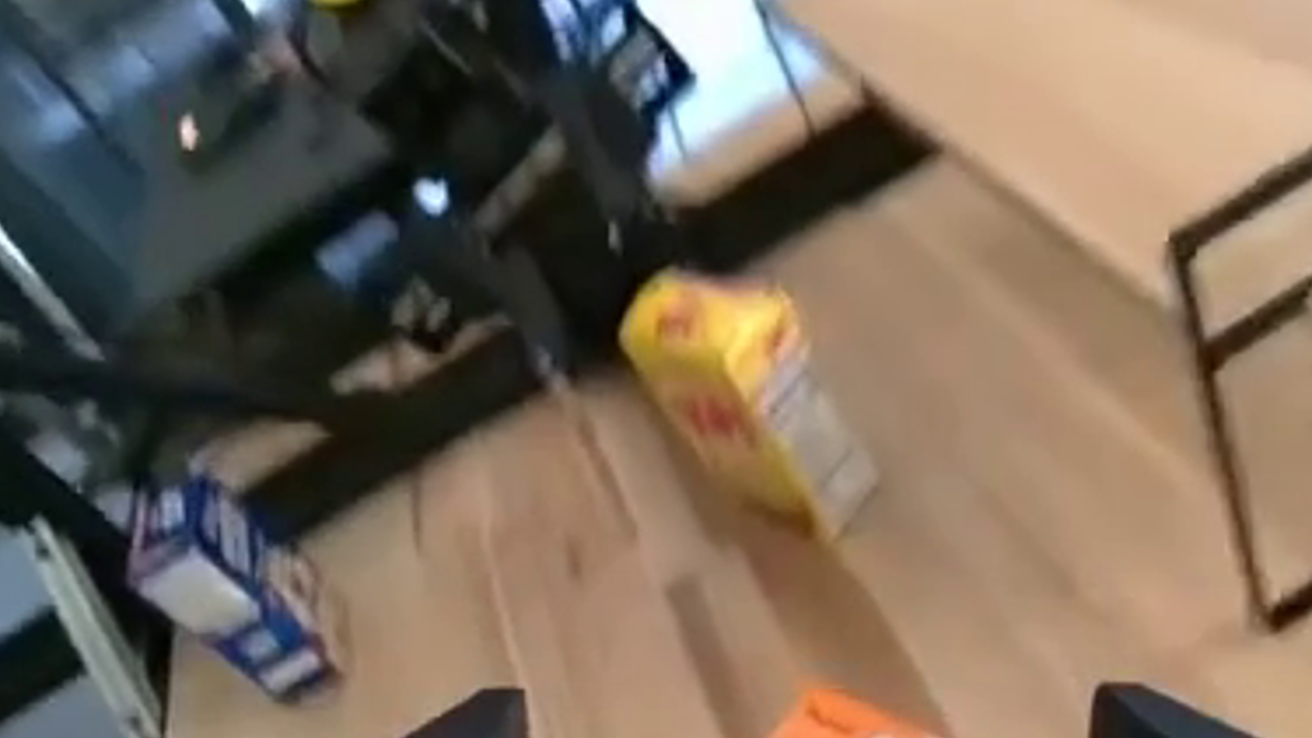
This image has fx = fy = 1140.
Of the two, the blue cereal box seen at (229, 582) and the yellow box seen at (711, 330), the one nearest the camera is the yellow box.
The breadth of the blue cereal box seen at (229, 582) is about 6.9 centimeters.
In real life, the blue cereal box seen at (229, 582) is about 13.4 centimeters long.
